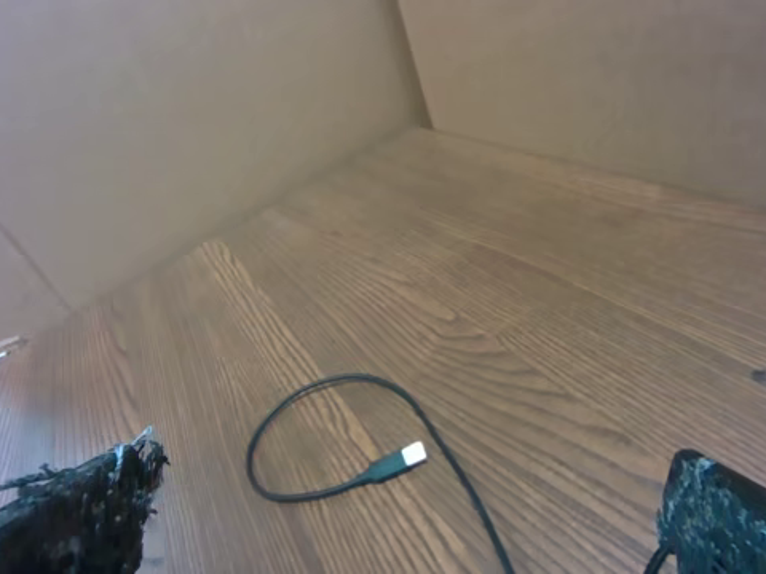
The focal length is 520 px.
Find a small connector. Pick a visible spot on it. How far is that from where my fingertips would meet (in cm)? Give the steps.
Where the fingertips would meet: pixel (414, 474), depth ≈ 9.5 cm
Small connector: pixel (404, 459), depth ≈ 35.1 cm
Ahead = object depth - fingertip depth = 35.1 - 9.5 = 25.6 cm
Right of the fingertips ≈ -0.7 cm
Down from the fingertips ≈ 8.4 cm
Total distance = √(ahead² + right² + down²) = √(25.6² + (-0.7)² + 8.4²) = 27.0 cm
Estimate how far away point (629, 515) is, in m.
0.280
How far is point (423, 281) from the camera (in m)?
0.523
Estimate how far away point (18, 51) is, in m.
0.620
